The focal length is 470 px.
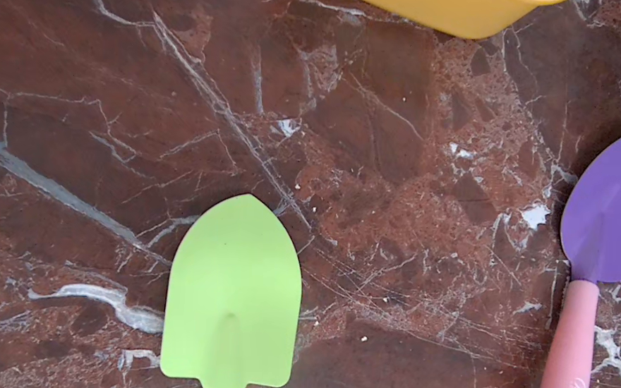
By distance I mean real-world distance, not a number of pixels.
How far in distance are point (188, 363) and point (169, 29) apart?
6.76 inches

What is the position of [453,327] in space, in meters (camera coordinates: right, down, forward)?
(0.088, 0.078, 0.290)

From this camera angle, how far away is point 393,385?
0.891ft

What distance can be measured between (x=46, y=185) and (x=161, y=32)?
10.0 cm

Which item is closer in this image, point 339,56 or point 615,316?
point 339,56

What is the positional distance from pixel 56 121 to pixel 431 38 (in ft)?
0.748

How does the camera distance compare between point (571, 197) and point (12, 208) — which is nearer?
point (12, 208)

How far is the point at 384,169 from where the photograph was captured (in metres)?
0.297

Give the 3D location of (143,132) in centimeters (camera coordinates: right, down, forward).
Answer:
(-9.1, -3.0, 26.0)

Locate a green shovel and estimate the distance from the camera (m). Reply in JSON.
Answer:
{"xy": [229, 312], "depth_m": 0.250}

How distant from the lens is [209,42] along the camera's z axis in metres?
0.281

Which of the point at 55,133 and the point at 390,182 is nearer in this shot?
the point at 55,133

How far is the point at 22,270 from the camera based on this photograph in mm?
228

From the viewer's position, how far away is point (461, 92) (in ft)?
1.064

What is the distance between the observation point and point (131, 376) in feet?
0.759

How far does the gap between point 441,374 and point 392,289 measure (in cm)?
5.8

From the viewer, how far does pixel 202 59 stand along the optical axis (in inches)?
10.95

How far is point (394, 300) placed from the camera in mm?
282
